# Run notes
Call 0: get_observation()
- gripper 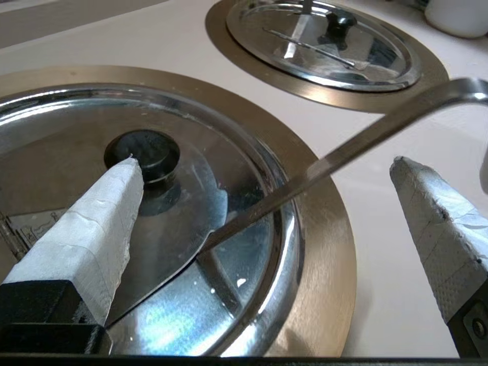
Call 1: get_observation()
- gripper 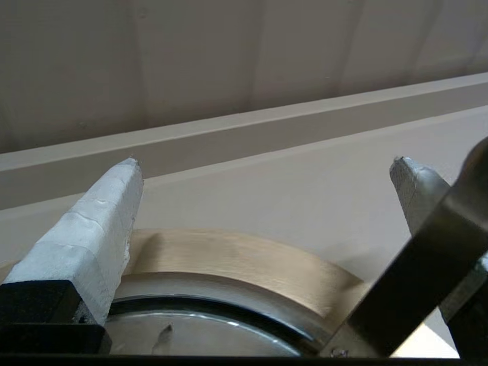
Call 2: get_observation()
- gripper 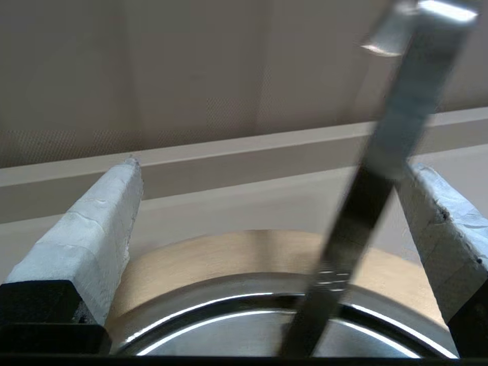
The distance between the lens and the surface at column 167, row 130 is 222 mm.
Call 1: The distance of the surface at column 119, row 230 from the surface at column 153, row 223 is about 99 mm.
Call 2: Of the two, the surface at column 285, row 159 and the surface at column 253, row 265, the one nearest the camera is the surface at column 253, row 265.
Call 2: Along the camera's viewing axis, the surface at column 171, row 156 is 200 mm out.
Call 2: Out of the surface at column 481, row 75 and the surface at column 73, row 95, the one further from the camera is the surface at column 481, row 75.
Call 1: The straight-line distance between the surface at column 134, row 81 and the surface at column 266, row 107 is 100 mm.
